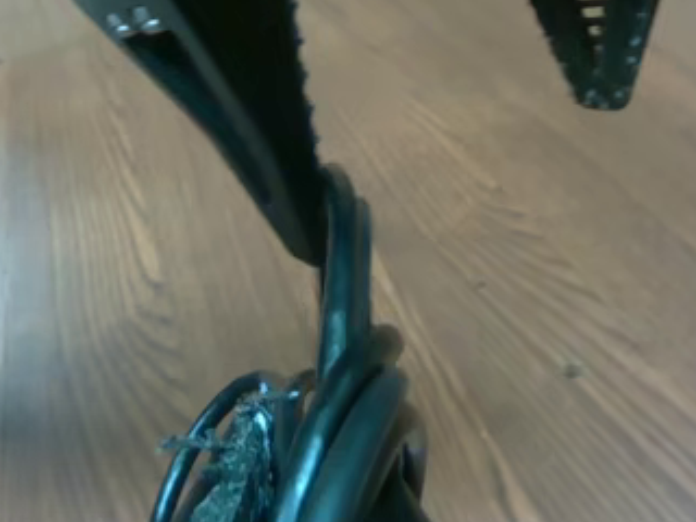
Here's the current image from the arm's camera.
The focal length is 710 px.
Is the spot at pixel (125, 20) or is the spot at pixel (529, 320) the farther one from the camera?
the spot at pixel (529, 320)
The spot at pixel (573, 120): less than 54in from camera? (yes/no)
yes
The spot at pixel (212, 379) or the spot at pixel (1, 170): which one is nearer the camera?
the spot at pixel (212, 379)
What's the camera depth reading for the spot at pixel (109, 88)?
29.8in
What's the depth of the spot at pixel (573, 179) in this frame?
23.1in
